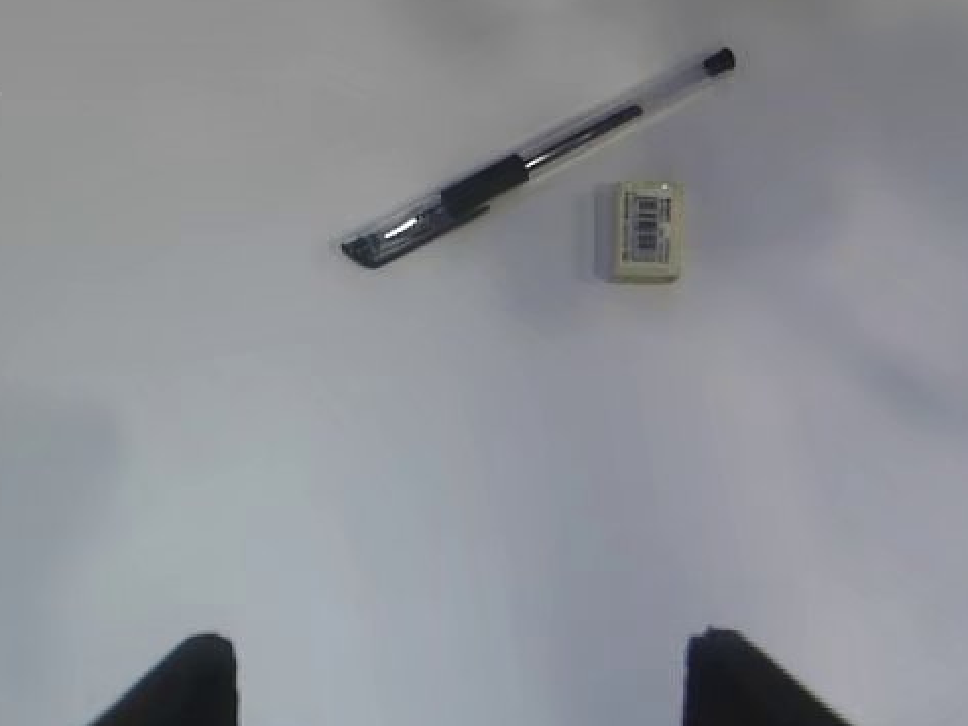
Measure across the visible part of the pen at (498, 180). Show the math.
Physical size ≈ 15.0 cm
Edges: (351, 257), (734, 59)
Apparent size = sqrt((734 - 351)^2 + (257 - 59)^2) = 431 px
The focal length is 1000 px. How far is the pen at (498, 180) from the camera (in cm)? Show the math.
Depth = focal length * physical size / apparent size = 1000 * 15.0 / 431 = 34.8 cm
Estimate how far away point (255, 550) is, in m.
0.333
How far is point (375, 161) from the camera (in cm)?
34.6
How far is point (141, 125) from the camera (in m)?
0.344
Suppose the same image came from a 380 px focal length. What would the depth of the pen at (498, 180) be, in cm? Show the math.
Depth = focal length * physical size / apparent size = 380 * 15.0 / 431 = 13.2 cm
